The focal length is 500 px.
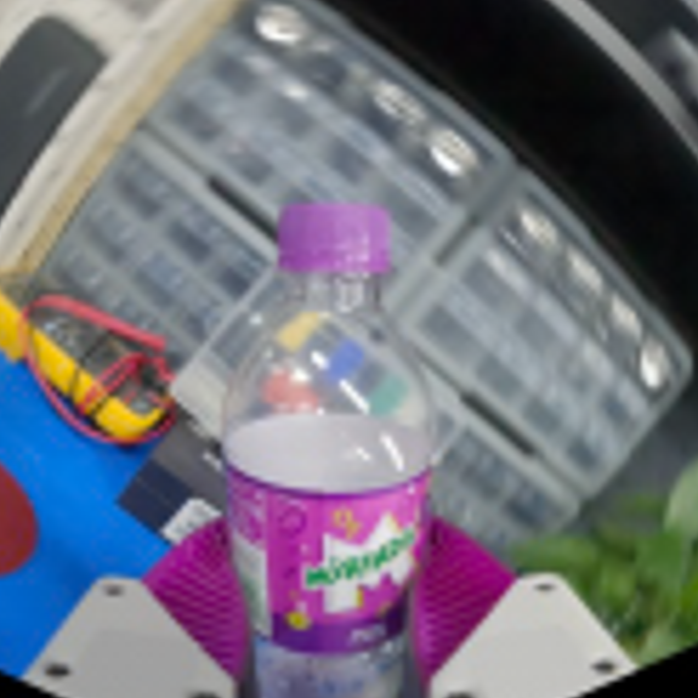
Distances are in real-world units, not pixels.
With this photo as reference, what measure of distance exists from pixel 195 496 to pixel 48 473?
0.098 m

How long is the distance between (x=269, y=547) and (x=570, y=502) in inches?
16.91

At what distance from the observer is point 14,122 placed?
0.933 feet

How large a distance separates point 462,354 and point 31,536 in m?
0.348

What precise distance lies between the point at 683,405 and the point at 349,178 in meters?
0.571

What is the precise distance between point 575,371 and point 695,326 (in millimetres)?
254

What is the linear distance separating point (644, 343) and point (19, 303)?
539 mm

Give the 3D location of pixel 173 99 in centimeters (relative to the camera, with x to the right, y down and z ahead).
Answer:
(-15.1, -21.4, 37.1)

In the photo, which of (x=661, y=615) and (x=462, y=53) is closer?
(x=661, y=615)

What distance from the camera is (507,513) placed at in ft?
1.475

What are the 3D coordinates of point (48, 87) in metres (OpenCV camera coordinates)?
(-0.222, -0.190, 0.280)

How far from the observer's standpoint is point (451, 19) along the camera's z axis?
1.161ft

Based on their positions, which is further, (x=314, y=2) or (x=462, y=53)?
(x=462, y=53)

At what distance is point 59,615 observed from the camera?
0.190 metres

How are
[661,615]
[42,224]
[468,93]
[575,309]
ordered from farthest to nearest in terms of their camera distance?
[468,93], [575,309], [42,224], [661,615]

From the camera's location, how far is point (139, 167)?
0.384 meters

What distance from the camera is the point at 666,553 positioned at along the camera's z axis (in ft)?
0.862

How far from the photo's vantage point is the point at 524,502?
17.60 inches

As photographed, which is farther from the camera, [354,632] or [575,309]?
[575,309]

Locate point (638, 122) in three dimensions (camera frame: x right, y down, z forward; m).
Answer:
(0.209, -0.155, 0.280)

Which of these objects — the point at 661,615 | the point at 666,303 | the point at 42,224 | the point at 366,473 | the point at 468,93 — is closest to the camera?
the point at 366,473

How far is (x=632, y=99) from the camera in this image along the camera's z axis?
262 millimetres

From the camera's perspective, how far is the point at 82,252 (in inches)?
15.64
